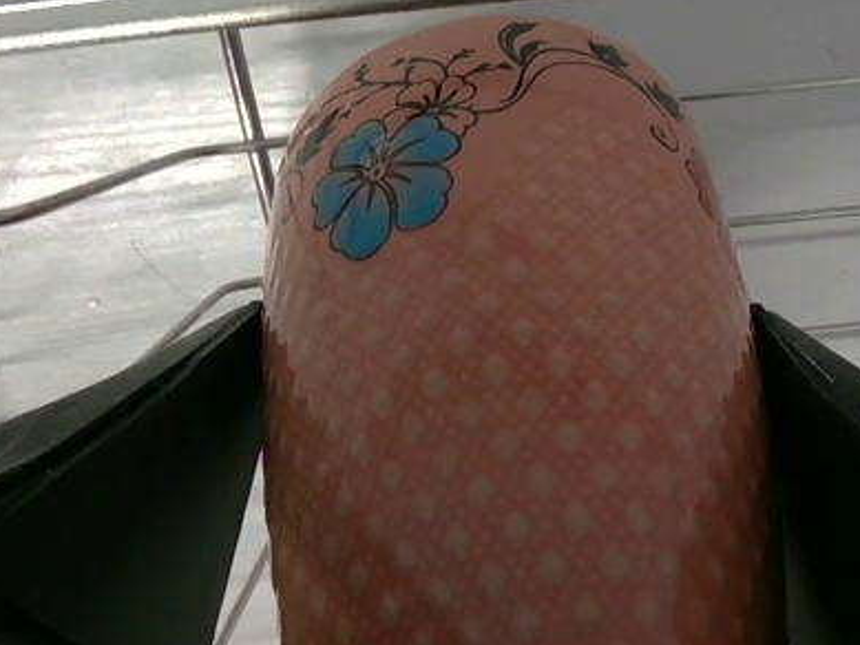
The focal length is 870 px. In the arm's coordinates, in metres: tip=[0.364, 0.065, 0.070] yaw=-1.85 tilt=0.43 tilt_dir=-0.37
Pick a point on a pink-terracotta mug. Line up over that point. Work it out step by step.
Pink-terracotta mug: pixel (507, 425)
Where the gripper would land: (504, 186)
Offset right in the image: about 0.001 m
Offset up in the image: about 0.022 m, ignoring height (the point only appears below the landing spot because of the viewpoint)
Image right, in the arm's axes = (cos(yaw), sin(yaw)) = (cos(-1.85), sin(-1.85)) = (-0.276, -0.961)
Image up, in the arm's axes = (-sin(yaw), cos(yaw)) = (0.961, -0.276)
Move = offset right * image right + offset up * image up = 0.001 * (-0.276, -0.961) + 0.022 * (0.961, -0.276) = (0.021, -0.007) m
New position = tip + move = (0.364, 0.065) + (0.021, -0.007) = (0.385, 0.058) m
Distance to move = sqrt(0.021^2 + (-0.007)^2) = 0.022 m
Lined up before the move (within 0.02 m)? 0.022 >= 0.02, so no
